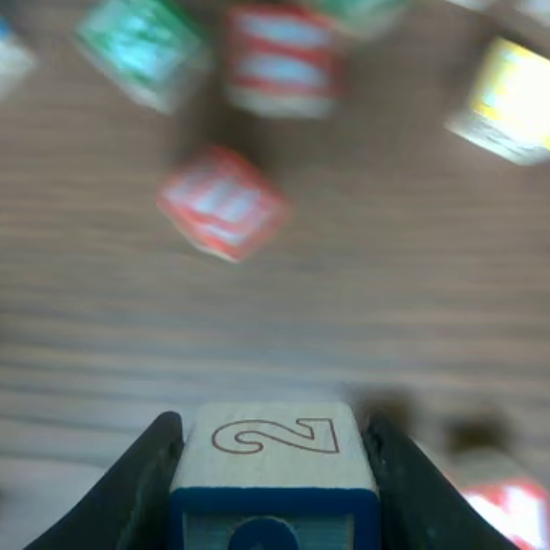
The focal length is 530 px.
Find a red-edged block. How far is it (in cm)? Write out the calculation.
Location: (222, 202)
Edge pixels: (189, 237), (256, 170)
Span in the image = sqrt((256 - 189)^2 + (237 - 170)^2) = 95 px
True span ≈ 3.5 cm
Depth = focal length * true span / span in the image = 530 * 3.5 / 95 = 19.5 cm
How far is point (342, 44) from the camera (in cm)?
22.1
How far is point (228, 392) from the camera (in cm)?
22.3
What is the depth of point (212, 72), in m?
0.219
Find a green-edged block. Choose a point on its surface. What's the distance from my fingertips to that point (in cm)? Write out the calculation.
Where the fingertips would meet: at (259, 444), depth ≈ 9.5 cm
Green-edged block: at (139, 36), depth ≈ 18.7 cm
Ahead = object depth - fingertip depth = 18.7 - 9.5 = 9.2 cm
Right of the fingertips ≈ -4.4 cm
Down from the fingertips ≈ -11.2 cm
Straight-line distance = sqrt(ahead^2 + right^2 + down^2) = sqrt(9.2^2 + (-4.4)^2 + (-11.2)^2) = 15.1 cm
